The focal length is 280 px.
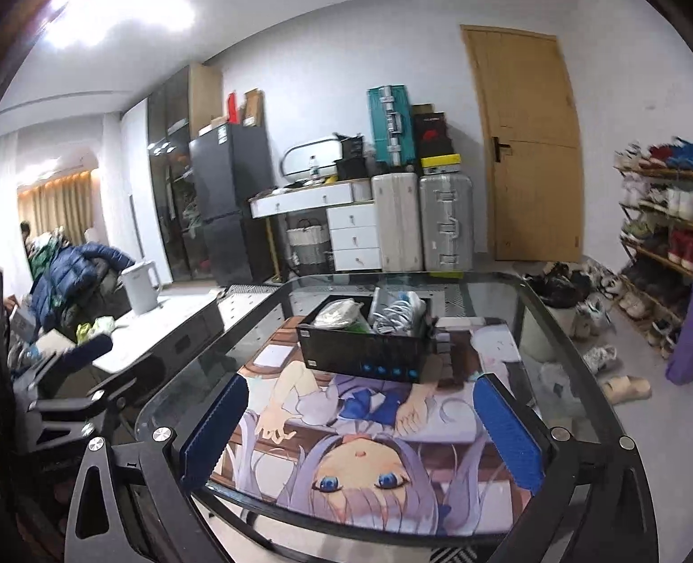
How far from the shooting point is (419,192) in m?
1.70

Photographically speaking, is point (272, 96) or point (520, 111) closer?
point (520, 111)

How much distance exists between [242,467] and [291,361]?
0.21 metres

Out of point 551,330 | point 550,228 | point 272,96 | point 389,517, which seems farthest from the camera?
point 272,96

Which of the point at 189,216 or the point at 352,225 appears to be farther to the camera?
the point at 189,216

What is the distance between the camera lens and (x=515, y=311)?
1.576 feet

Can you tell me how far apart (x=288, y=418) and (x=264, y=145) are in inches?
100.03

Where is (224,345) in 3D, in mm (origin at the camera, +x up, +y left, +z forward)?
(-127, 253, 516)

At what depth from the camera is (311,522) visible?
0.17m

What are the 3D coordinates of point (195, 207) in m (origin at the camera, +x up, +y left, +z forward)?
(0.728, 1.468, 2.322)

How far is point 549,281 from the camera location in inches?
36.68

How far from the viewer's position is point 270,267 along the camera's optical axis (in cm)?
241.7

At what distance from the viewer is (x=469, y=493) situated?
0.570 ft

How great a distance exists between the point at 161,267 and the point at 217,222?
4.010ft

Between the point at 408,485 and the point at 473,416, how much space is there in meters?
0.12

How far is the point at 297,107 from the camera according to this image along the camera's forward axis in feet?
6.93

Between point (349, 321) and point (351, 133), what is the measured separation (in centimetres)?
212.9

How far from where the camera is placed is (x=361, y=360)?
362mm

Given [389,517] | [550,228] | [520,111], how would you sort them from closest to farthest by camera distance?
1. [389,517]
2. [520,111]
3. [550,228]

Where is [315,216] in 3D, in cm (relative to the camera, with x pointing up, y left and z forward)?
(55.8, 27.3, 233.3)

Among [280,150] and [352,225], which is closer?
[352,225]

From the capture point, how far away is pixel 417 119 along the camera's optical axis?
1.66 meters

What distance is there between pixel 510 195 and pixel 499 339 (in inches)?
78.61
